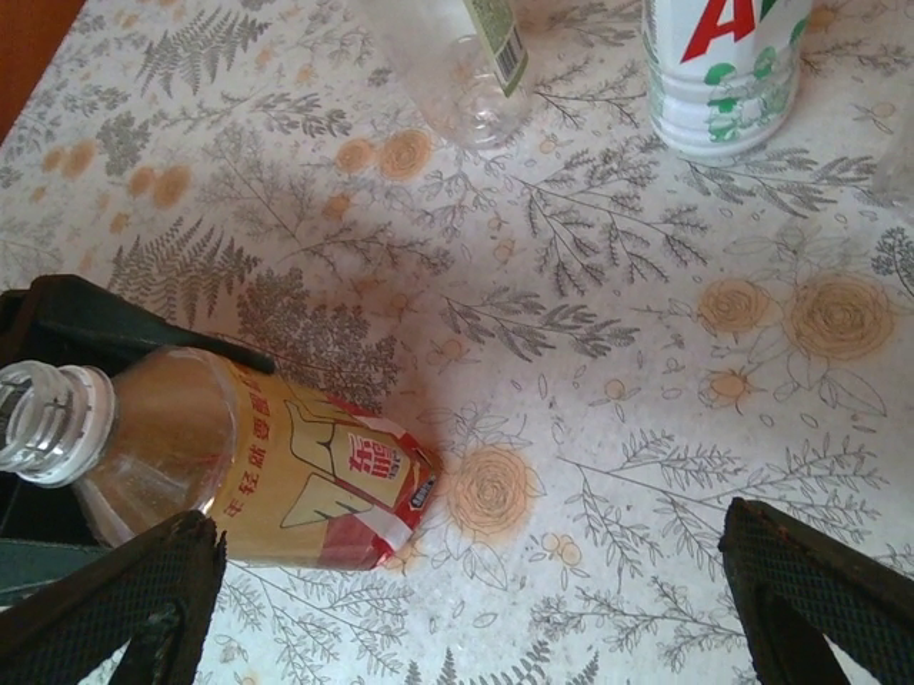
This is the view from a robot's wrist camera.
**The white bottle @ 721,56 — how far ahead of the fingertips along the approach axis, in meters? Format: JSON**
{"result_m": 0.174}

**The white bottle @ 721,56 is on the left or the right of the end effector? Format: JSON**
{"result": "right"}

